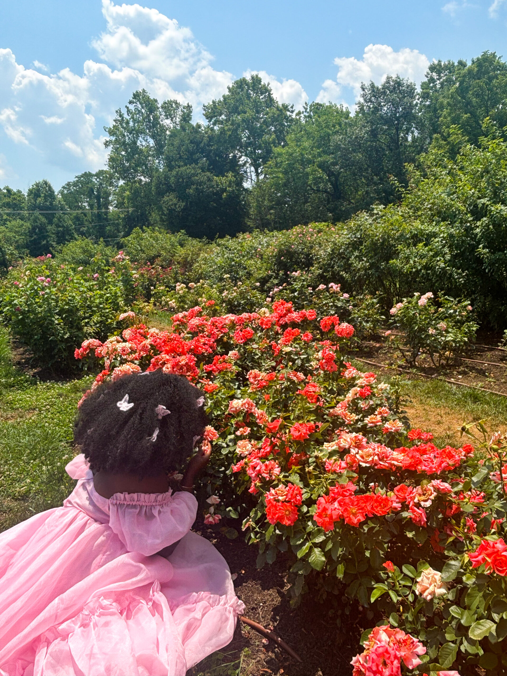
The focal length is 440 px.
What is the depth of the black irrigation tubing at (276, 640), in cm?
179.2
